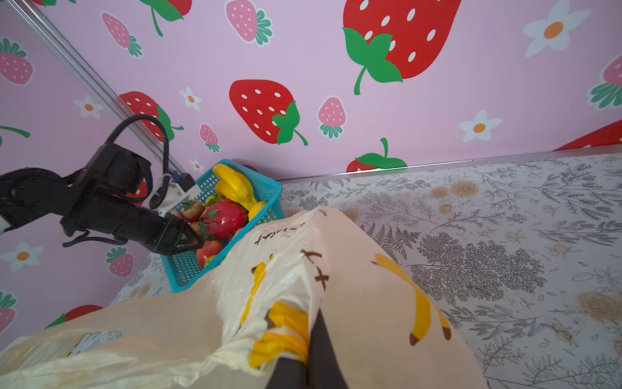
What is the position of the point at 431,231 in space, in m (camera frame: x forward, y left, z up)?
(0.370, -0.212, -0.068)

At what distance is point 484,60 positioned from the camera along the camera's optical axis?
0.345 meters

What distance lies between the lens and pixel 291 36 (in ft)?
1.361

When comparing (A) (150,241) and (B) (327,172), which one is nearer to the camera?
(A) (150,241)

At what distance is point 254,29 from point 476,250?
0.529 metres

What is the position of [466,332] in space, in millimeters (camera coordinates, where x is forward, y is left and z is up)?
(268, -197, -164)

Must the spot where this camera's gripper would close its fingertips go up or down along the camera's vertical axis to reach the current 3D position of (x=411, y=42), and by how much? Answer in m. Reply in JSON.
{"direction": "up", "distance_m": 0.279}

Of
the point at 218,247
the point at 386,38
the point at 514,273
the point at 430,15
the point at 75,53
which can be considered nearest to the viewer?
the point at 514,273

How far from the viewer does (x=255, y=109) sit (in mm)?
554

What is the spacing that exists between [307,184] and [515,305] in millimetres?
442

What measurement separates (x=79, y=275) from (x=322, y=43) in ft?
2.743

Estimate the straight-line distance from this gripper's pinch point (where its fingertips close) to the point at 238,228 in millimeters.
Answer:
465

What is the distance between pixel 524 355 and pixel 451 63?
38.5cm

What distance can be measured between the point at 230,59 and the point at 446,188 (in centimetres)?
52.0

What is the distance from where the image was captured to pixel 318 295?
3.01 inches

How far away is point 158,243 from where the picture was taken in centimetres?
38.2

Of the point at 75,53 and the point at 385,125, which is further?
the point at 75,53

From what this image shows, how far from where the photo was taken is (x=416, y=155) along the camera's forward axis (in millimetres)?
491

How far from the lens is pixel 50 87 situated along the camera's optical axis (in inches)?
22.64

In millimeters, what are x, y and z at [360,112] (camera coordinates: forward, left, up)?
(469, -115, 155)

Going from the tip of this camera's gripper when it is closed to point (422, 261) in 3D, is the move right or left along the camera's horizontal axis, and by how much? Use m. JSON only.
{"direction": "right", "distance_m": 0.183}

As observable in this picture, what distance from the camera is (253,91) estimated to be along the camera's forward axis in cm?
52.2

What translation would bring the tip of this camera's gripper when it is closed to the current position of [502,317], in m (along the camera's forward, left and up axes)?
(0.169, -0.238, -0.094)

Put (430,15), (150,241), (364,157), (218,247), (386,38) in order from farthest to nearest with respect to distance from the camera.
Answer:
(364,157)
(218,247)
(150,241)
(386,38)
(430,15)

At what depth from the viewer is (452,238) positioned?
0.349 meters

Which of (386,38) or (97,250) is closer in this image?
(386,38)

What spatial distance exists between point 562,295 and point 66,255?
100.3 cm
